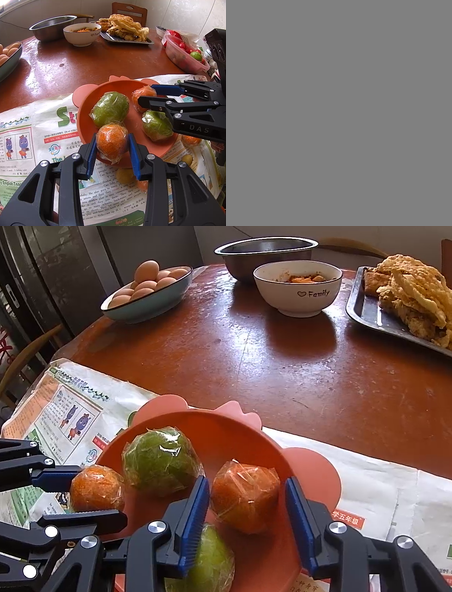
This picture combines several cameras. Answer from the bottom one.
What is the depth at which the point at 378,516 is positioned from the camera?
11.1cm

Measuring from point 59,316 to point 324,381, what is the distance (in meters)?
1.232

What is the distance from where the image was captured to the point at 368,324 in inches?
8.41

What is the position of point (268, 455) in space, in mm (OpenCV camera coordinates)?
(26, 28, 136)

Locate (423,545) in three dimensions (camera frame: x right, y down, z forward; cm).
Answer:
(12.2, 8.4, 8.7)

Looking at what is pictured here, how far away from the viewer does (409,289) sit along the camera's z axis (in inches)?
7.62

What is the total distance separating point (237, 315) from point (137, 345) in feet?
0.498

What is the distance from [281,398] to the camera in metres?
0.194

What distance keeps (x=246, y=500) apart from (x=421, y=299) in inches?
11.47

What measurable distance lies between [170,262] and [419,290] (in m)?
0.991

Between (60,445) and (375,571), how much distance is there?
0.979 feet

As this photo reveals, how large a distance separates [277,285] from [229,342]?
8.7 cm

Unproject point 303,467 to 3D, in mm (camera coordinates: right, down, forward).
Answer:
(44, 33, 123)

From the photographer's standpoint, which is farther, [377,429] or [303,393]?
[303,393]

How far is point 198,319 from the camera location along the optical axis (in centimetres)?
32.7

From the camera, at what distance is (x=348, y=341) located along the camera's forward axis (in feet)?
0.748

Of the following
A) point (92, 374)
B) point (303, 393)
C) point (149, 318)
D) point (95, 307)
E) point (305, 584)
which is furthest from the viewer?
point (95, 307)

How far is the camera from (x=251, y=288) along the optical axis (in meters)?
0.374

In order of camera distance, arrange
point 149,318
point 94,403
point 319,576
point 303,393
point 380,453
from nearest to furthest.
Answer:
point 319,576
point 380,453
point 303,393
point 94,403
point 149,318

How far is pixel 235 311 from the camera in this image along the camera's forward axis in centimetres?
32.0

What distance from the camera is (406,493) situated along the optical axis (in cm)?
11.3

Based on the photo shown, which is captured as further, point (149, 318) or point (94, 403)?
point (149, 318)

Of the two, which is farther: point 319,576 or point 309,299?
point 309,299
